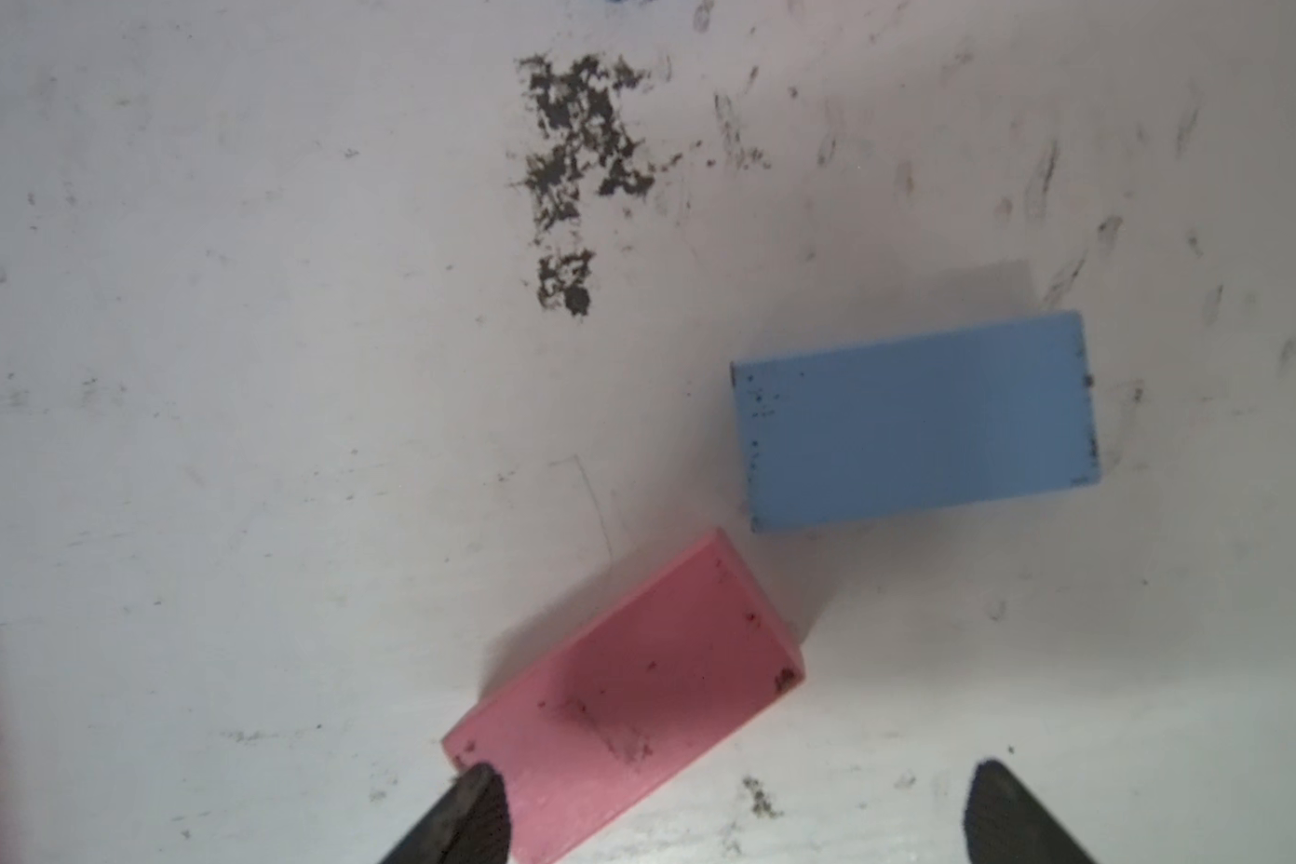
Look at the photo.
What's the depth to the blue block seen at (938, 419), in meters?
0.108 m

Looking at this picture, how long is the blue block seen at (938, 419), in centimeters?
5.9 cm

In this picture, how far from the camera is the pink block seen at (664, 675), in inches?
4.3 in

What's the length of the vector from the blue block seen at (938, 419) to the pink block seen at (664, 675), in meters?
0.063 m

